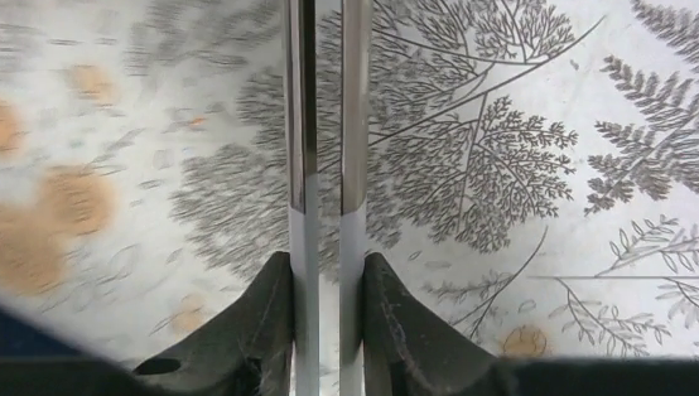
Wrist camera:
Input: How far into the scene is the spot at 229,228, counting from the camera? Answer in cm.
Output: 20.9
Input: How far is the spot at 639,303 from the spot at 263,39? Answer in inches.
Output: 6.6
